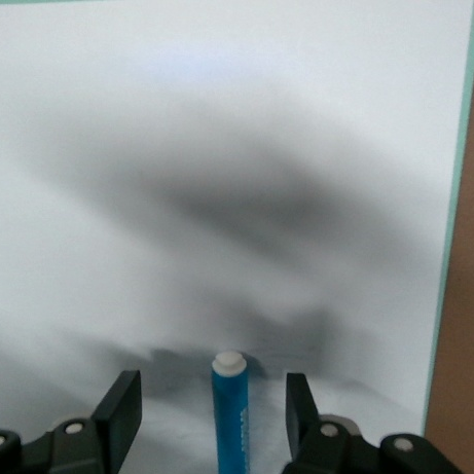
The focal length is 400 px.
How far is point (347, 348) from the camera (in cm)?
17.8
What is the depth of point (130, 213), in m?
0.169
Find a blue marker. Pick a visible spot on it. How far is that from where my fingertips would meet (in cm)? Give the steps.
Where the fingertips would meet: at (215, 393), depth ≈ 16.4 cm
Blue marker: at (229, 365), depth ≈ 17.7 cm
Ahead = object depth − fingertip depth = 17.7 − 16.4 = 1.3 cm
Right of the fingertips ≈ 0.5 cm
Down from the fingertips ≈ -0.8 cm
Straight-line distance = √(ahead² + right² + down²) = √(1.3² + 0.5² + (-0.8)²) = 1.6 cm
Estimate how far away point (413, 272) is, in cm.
16.8
